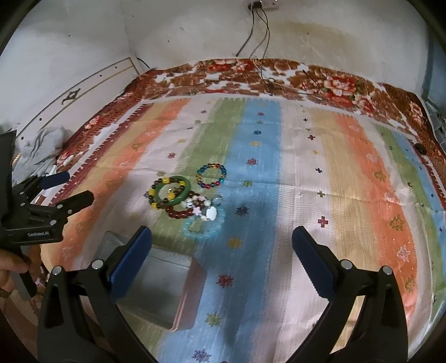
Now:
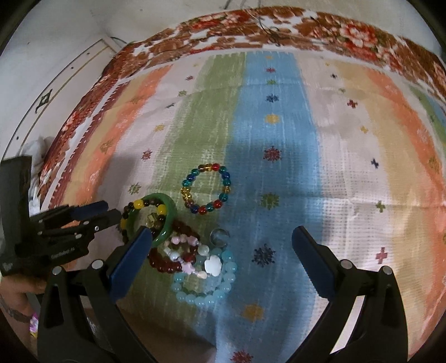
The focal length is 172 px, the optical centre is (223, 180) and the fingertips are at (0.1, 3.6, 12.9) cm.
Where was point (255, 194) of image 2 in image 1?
[239, 180]
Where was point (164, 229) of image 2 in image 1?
[182, 194]
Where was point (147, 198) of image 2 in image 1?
[172, 177]
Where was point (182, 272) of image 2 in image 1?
[192, 216]
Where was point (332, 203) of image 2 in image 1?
[285, 188]
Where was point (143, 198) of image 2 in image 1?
[169, 177]
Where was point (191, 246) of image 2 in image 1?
[200, 201]
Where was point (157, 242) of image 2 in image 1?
[177, 200]
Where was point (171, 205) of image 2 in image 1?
[188, 182]
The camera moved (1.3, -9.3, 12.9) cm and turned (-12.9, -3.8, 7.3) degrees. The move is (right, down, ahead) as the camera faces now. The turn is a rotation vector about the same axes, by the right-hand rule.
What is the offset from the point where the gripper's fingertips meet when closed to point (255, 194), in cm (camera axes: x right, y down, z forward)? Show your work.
Same point in image 1: (239, 180)
Lens distortion: small
Without the rotation = (239, 180) rotated by (12.9, 3.8, -7.3) degrees = (249, 138)
Parallax in y = 138 - 194 = -56 px
Pixels from centre = 138 - 180 = -42 px
Depth = (focal length * move down - pixels from centre * move ahead) / parallax = (172 * (-9.3) - (-42) * 12.9) / (-56) = (-1599.6 - (-541.8)) / (-56) = -1057.8 / (-56) = 18.9 cm
Right of the camera = (x - centre x) * depth / focal length = (255 - 223) * 18.9 / 172 = 3.5 cm
Down from the camera = (y - centre y) * depth / focal length = (194 - 180) * 18.9 / 172 = 1.5 cm
From the fingertips = (right, down, depth) - fingertips = (3.5, 1.5, 18.9) - (0.1, 3.6, 12.9) = (3.4, -2.1, 6.0) cm
Between the fingers? no
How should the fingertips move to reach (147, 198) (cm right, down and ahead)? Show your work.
Same point in image 1: (172, 177)
Lens distortion: small
Without the rotation = (172, 177) rotated by (12.9, 3.8, -7.3) degrees = (181, 144)
Parallax in y = 144 - 198 = -54 px
Pixels from centre = 144 - 180 = -36 px
Depth = (focal length * move down - pixels from centre * move ahead) / parallax = (172 * (-9.3) - (-36) * 12.9) / (-54) = (-1599.6 - (-464.4)) / (-54) = -1135.2 / (-54) = 21.0 cm
Right of the camera ~ -10.1 cm
Down from the camera ~ 2.4 cm
From the fingertips = (right, down, depth) - fingertips = (-10.1, 2.4, 21.0) - (0.1, 3.6, 12.9) = (-10.2, -1.2, 8.1) cm
Between the fingers? no
